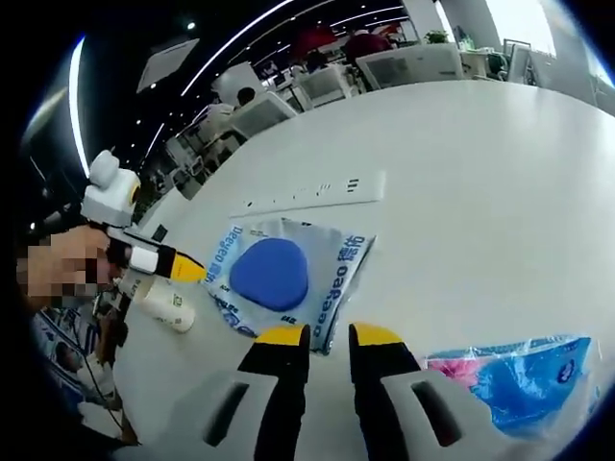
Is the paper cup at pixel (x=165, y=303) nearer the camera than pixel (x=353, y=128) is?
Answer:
Yes
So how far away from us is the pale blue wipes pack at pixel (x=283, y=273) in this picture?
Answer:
~19.1 cm
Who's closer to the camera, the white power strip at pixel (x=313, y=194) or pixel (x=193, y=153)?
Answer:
The white power strip at pixel (x=313, y=194)
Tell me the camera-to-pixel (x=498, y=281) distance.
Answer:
~11.1 cm
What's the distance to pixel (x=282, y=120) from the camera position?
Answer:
~82.9 cm
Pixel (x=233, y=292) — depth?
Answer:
~20.8 cm
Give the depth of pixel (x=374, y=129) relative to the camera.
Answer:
~35.6 cm
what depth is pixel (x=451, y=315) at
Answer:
~11.7 cm
